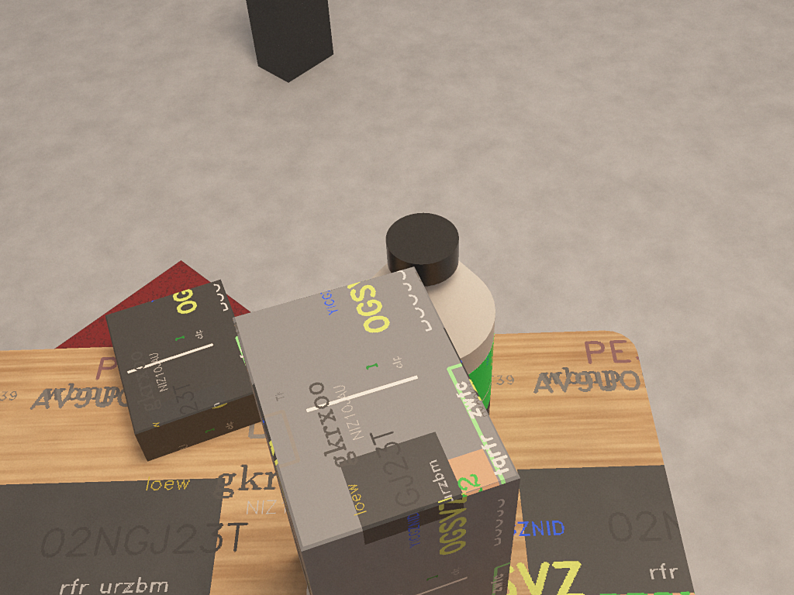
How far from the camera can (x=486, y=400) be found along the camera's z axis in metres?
0.43

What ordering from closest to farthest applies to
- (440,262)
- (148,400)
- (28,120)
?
(440,262) < (148,400) < (28,120)

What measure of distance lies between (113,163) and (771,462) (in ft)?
4.27

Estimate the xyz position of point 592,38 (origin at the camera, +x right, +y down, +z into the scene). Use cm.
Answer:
(43.4, -57.7, 199.8)

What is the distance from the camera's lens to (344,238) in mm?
1609

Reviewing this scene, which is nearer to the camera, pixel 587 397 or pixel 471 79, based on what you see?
pixel 587 397

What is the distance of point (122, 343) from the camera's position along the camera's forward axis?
1.617 ft

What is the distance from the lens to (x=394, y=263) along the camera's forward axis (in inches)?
14.34

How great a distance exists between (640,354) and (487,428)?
1194 millimetres

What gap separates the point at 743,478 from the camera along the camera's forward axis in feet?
4.12

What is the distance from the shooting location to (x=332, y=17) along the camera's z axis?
2.10 metres

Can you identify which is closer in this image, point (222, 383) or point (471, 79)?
point (222, 383)

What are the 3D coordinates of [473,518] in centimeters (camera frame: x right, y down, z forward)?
(2.3, 6.6, 26.6)

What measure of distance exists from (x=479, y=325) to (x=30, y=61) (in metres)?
1.94

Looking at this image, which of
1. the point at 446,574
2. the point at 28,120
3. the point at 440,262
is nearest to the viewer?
the point at 446,574

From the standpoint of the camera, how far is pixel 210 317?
0.50 meters

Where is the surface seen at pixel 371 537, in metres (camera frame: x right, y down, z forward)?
(-0.007, 0.068, 0.253)

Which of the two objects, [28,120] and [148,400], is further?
[28,120]

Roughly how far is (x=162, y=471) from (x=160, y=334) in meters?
0.08

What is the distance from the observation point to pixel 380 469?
26.0cm

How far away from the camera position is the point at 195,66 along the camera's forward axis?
199.1 centimetres

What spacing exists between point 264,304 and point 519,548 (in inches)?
44.13

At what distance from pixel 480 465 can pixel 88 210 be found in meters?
1.56
